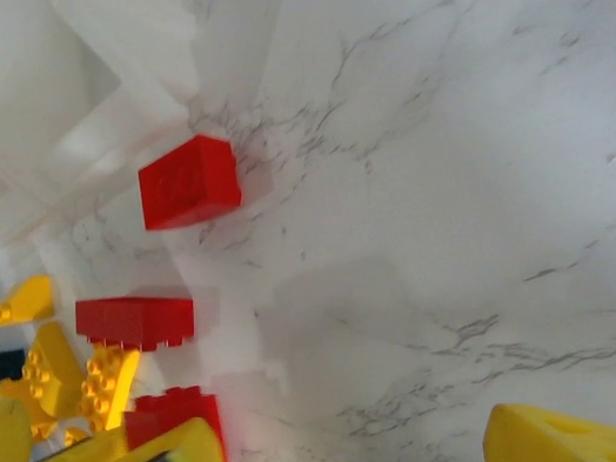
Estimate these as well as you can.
Input: To end up at the yellow lego near (28, 302), should the red lego near (188, 187) be nudged left or right?
Output: Left
Input: quick one: in the image, would the yellow lego near (28, 302) go down or up to get to the red lego near (188, 187)?
Output: Up
Input: To end up at the red lego near (188, 187), does the yellow lego near (28, 302) have to move farther from the camera or closer to it?
Output: Closer
